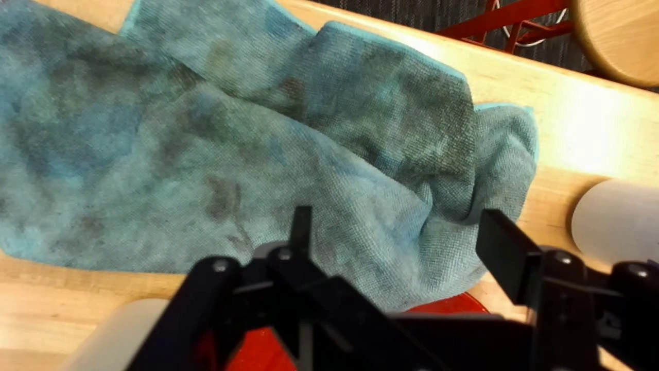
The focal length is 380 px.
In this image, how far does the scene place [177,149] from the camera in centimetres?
24.6

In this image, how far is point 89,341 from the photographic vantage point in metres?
0.23

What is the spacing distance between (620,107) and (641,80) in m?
0.47

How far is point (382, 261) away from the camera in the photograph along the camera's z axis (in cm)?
25.2

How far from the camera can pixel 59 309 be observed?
27.6 centimetres

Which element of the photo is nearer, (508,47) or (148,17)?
(148,17)

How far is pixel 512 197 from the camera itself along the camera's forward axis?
0.896 feet

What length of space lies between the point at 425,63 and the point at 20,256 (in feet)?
0.99

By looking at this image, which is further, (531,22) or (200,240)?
(531,22)

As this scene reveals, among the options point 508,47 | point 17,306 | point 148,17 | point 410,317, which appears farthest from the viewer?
point 508,47

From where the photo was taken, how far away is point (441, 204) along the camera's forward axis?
28.9cm

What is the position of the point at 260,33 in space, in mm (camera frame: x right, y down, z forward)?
(-47, -102, 254)

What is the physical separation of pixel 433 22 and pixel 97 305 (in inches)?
47.33

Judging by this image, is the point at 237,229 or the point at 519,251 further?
the point at 237,229

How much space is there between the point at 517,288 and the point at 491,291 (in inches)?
8.35

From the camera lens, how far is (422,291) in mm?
260

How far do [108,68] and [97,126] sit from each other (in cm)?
3.8

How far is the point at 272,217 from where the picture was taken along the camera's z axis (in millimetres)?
267

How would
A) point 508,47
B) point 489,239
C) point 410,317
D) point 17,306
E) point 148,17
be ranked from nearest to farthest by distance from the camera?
1. point 410,317
2. point 489,239
3. point 148,17
4. point 17,306
5. point 508,47

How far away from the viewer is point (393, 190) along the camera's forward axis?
0.26 m

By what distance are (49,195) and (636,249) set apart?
0.40 m

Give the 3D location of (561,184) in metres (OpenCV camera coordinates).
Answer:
(0.193, -0.001, 0.315)

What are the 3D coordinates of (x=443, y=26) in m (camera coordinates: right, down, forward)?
(0.360, -0.507, 1.201)
